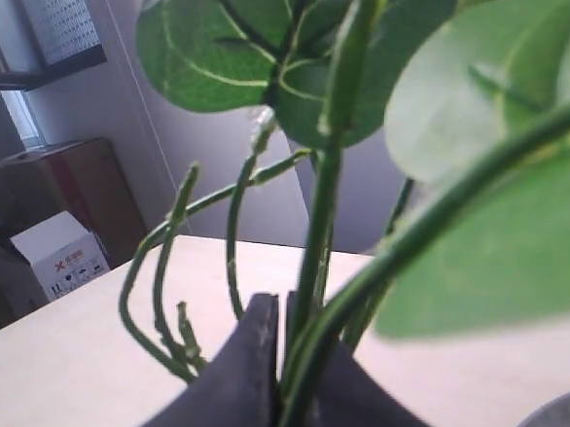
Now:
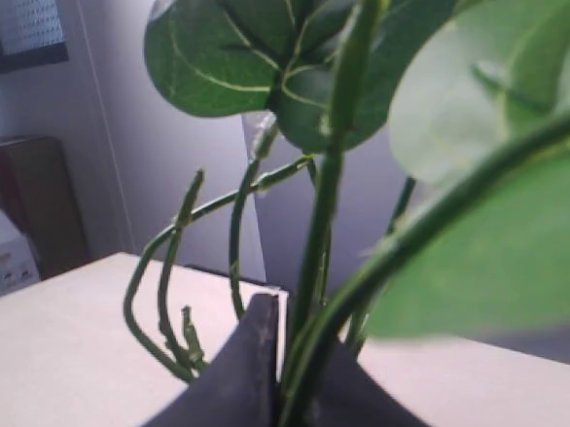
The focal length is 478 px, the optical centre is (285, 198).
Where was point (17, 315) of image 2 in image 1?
[99, 299]
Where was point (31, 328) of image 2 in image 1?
[112, 309]
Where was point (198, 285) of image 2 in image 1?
[255, 256]
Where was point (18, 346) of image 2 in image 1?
[104, 325]
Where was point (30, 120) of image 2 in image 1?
[80, 123]
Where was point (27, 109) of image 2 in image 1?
[76, 114]
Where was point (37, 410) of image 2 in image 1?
[129, 376]
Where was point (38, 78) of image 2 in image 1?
[81, 83]
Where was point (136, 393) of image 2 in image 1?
[212, 353]
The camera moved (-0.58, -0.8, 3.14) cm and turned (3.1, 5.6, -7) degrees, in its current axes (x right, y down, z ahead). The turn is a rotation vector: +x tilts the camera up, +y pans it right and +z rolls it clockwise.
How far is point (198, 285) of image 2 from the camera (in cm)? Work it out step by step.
Match in image 1: (255, 256)
Lens distortion: small
Corrected for the turn = (255, 256) rotated by (-3.1, -5.6, 7) degrees = (199, 276)
Shift in y = 276 - 285 = -9 px, too small to triangulate
Depth ≈ 71.7 cm
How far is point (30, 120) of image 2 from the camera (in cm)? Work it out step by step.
Match in image 1: (80, 123)
Lens distortion: small
Corrected for the turn = (80, 123) rotated by (-3.1, -5.6, 7) degrees = (34, 118)
Shift in x = 34 - 30 = 4 px, too small to triangulate
Depth ≈ 203.8 cm
